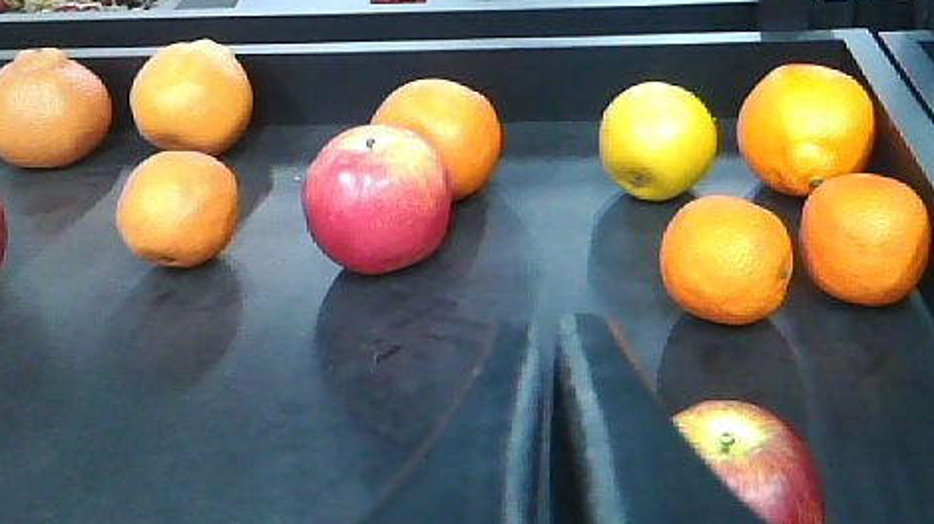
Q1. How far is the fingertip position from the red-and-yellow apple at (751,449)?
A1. Around 28.0 cm to the red-and-yellow apple at (751,449).

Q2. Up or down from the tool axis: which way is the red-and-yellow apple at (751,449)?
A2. Go down.

